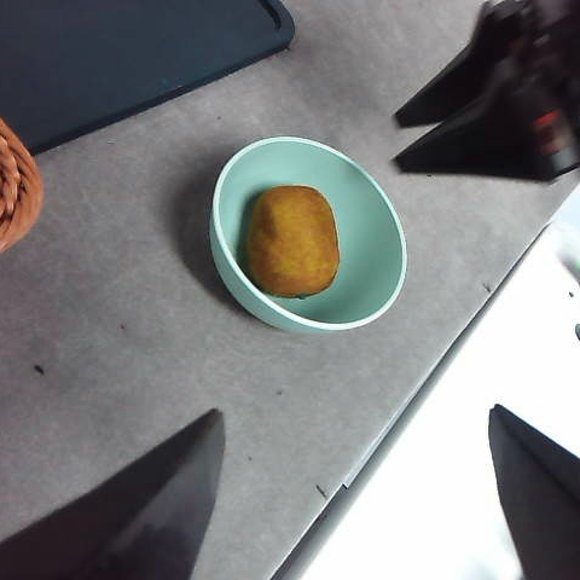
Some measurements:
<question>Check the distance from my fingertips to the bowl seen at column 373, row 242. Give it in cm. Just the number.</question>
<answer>24.4</answer>
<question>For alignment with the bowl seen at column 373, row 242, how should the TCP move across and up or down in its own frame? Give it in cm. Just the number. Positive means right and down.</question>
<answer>0.9, 2.5</answer>
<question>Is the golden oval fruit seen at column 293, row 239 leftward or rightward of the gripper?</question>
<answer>left</answer>
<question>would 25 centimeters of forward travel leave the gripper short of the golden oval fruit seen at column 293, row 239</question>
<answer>No</answer>
